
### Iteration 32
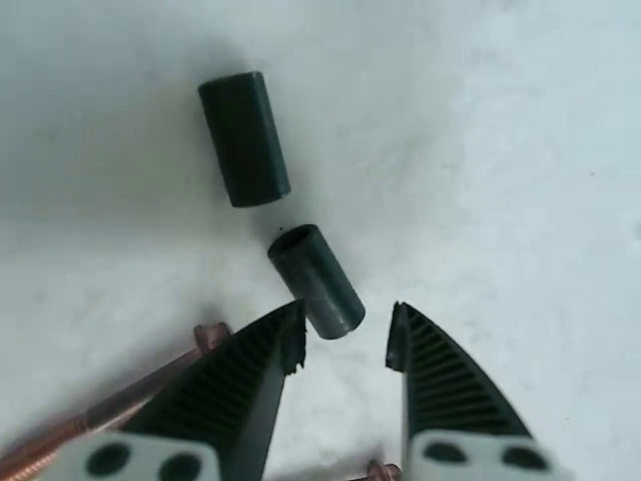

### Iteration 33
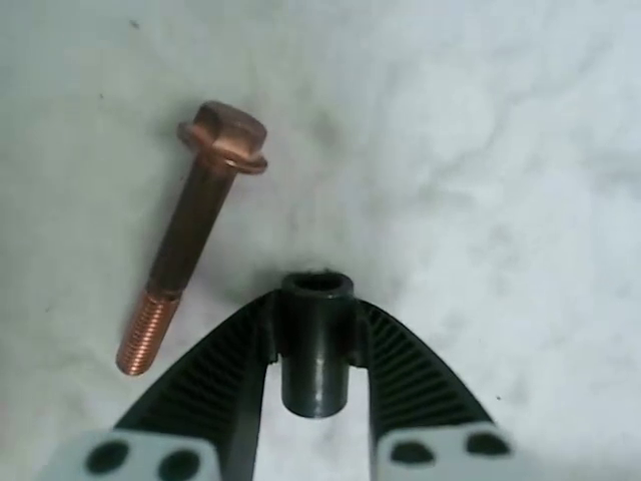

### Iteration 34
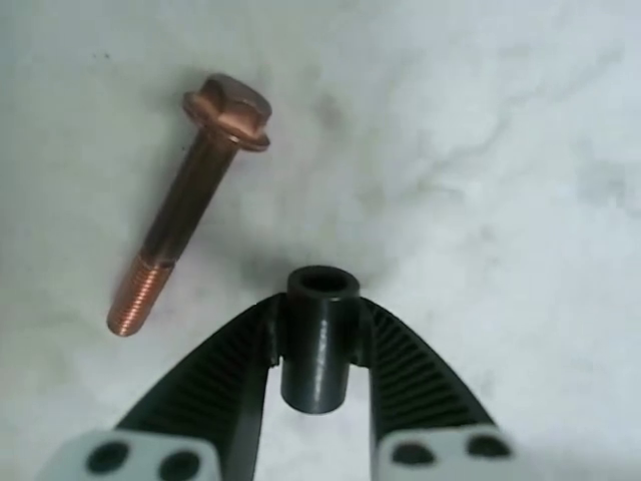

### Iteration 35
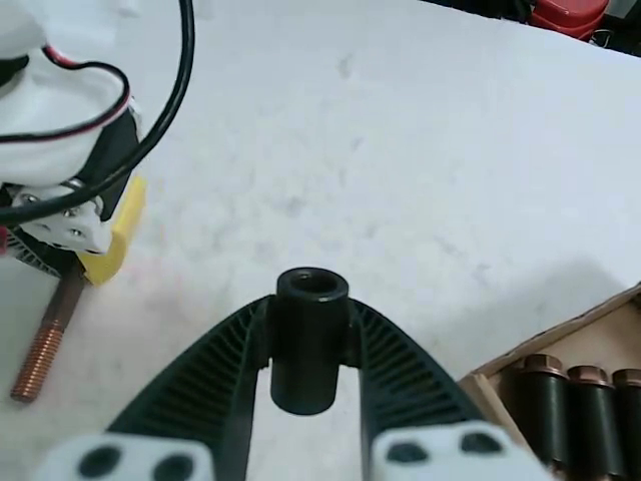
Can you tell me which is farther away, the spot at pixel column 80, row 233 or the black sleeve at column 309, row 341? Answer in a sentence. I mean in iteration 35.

Depth comparison of the spot at pixel column 80, row 233 and the black sleeve at column 309, row 341: the farther is the spot at pixel column 80, row 233.

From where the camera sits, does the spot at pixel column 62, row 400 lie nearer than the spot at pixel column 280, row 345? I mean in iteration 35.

no

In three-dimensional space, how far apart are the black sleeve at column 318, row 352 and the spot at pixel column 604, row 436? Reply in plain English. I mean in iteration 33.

Straight-line distance, the black sleeve at column 318, row 352 to the spot at pixel column 604, row 436: 111 mm.

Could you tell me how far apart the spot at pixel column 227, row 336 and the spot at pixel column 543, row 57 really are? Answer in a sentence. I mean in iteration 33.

The distance separating the spot at pixel column 227, row 336 and the spot at pixel column 543, row 57 is roughly 103 mm.

